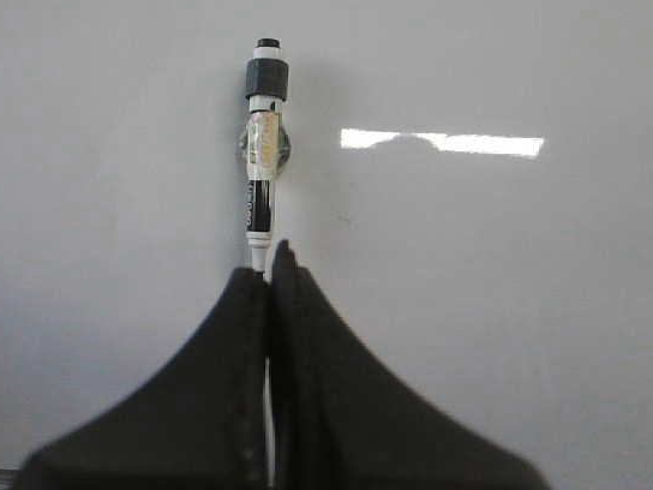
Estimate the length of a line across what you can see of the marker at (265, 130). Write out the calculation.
Real span ≈ 12.6 cm
Opposite edges: (265, 39), (265, 258)
Span in the image = 258 - 39 = 219 px
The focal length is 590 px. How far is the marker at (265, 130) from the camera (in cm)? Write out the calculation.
Distance = focal length × real span / span in the image = 590 × 12.6 / 219 = 33.9 cm
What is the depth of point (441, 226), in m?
0.347
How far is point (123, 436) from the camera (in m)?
0.061
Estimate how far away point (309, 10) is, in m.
0.355
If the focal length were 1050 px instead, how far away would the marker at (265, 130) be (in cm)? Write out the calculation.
Distance = focal length × real span / span in the image = 1050 × 12.6 / 219 = 60.4 cm
